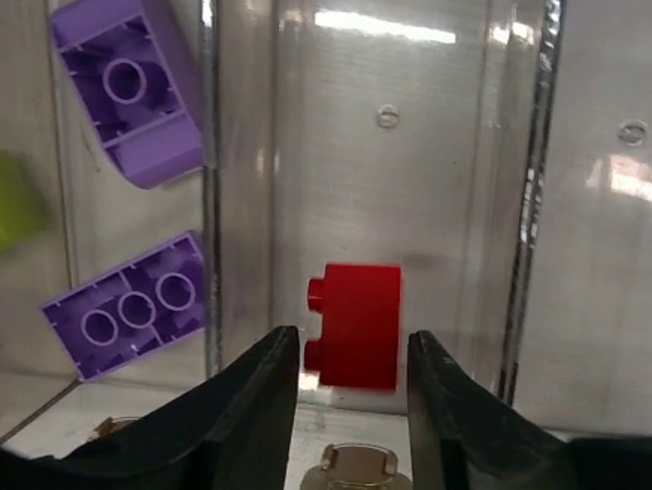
> Quick one: depth of the small red plastic brick @ 355,308? Measure in metres.
Approximately 0.15 metres.
> Could you estimate how far the point at 633,153 is from the camera? Measure in metres.
About 0.18 metres from the camera.
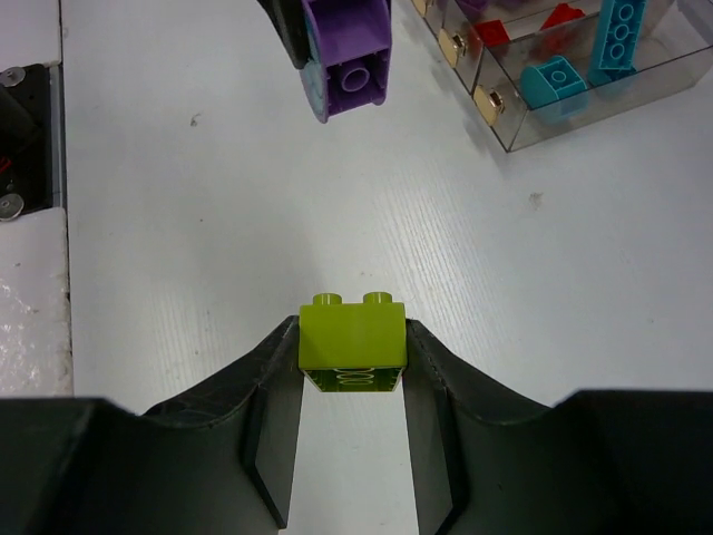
> Quick one: depth of the containers @ 602,106? Measure in metres.
Approximately 0.42 metres.
> Could you estimate how far the point at 574,380 is from the camera? Measure in metres.
About 0.35 metres from the camera.
